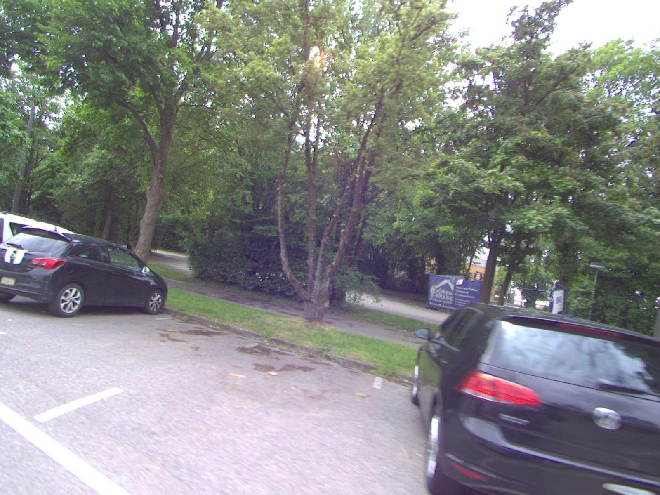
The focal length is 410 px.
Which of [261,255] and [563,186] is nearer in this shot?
[563,186]

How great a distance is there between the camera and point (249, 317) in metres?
10.3

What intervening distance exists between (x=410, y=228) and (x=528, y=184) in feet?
55.1

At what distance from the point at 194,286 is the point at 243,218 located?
3697 mm

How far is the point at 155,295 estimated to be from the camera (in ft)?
31.7

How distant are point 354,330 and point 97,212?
72.5 feet

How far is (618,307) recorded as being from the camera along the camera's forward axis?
1771 cm

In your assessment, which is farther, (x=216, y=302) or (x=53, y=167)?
(x=53, y=167)

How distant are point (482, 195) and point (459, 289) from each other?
39.4 feet

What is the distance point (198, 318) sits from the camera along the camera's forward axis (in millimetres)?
9891

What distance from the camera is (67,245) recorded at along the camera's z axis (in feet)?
24.1

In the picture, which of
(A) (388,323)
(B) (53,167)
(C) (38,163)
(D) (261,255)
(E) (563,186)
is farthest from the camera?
(C) (38,163)

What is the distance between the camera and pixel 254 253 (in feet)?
55.7

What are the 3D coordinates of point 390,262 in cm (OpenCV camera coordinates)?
(532, 129, 3600)

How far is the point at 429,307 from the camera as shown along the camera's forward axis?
78.2 feet

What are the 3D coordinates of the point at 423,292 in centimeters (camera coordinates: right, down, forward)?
(739, 343, 3230)

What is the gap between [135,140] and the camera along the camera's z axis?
40.7ft

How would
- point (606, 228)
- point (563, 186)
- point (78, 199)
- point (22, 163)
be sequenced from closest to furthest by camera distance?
point (563, 186), point (606, 228), point (78, 199), point (22, 163)

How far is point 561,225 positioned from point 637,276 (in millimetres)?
11640

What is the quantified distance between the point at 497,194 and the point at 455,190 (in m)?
1.26

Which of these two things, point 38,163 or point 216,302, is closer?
point 216,302

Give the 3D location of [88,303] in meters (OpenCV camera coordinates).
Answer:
(-4.63, 1.03, 7.72)

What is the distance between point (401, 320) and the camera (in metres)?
14.7
